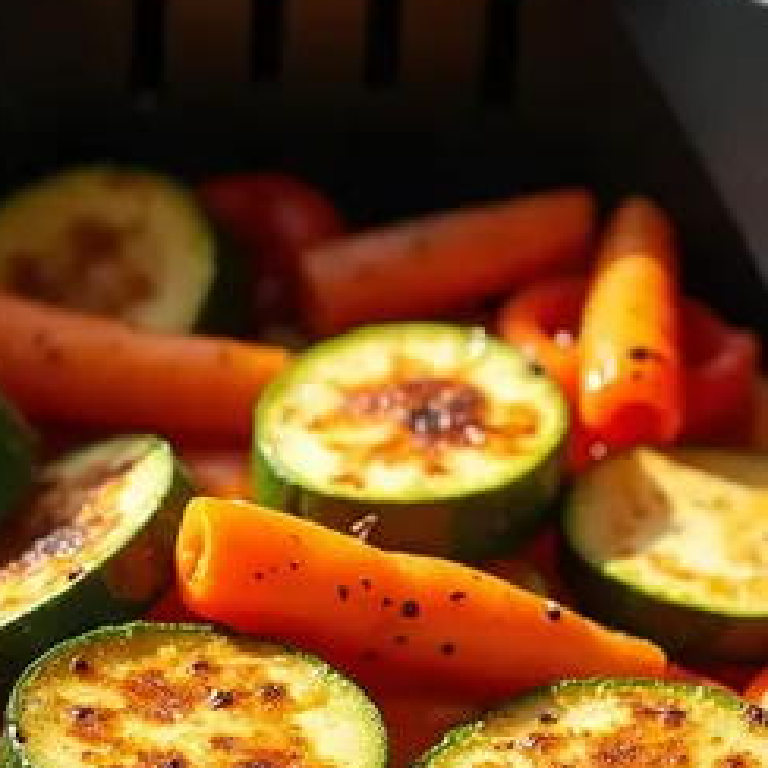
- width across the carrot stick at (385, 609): 1.6 centimetres
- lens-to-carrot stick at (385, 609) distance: 62.4 centimetres
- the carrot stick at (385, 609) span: 6.8 centimetres
